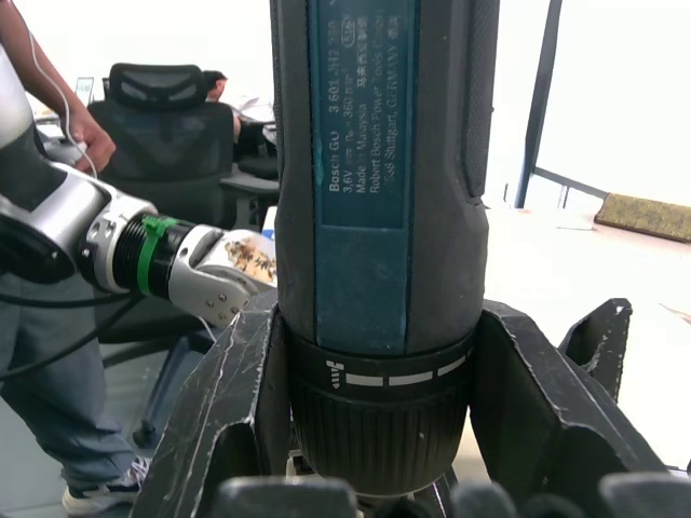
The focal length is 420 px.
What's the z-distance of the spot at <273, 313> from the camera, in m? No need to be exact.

I'd say 0.08 m.

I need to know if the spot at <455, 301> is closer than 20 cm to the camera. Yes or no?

yes

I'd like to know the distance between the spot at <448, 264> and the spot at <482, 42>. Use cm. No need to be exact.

Around 3 cm.

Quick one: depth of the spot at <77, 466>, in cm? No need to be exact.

86 cm or so.

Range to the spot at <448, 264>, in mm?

Looks like 67 mm.

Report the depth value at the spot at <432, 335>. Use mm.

Its depth is about 70 mm.

